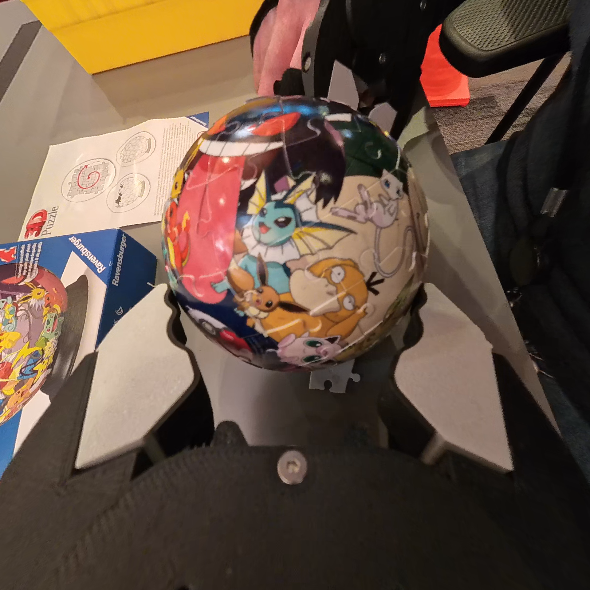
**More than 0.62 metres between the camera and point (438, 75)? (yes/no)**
Yes

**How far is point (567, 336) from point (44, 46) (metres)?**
0.772 metres

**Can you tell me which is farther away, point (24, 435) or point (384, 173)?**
Point (24, 435) is farther.

